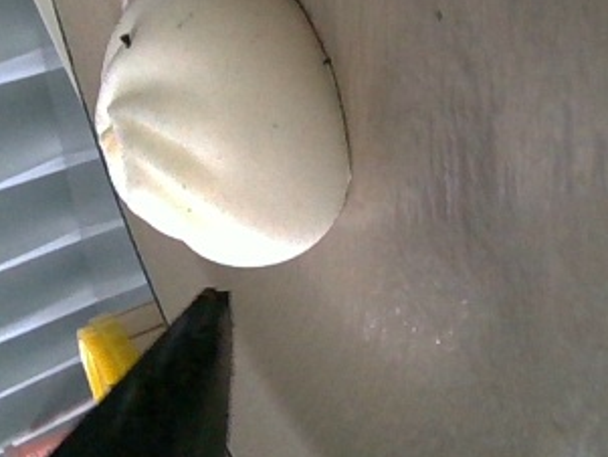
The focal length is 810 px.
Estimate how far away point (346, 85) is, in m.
0.14
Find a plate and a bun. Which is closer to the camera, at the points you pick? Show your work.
Plate: at (483, 144), depth ≈ 10.3 cm
Bun: at (223, 114), depth ≈ 13.0 cm
Depths: 10.3 < 13.0
Closer: plate
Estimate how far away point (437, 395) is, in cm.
13.6
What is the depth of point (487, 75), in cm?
9.8
